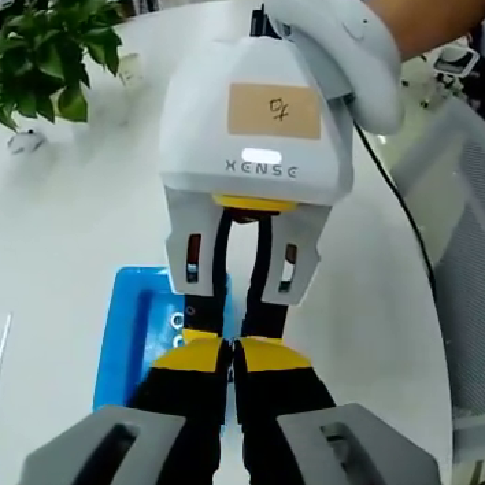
the tan sticker size along longest axis: 2.6 centimeters
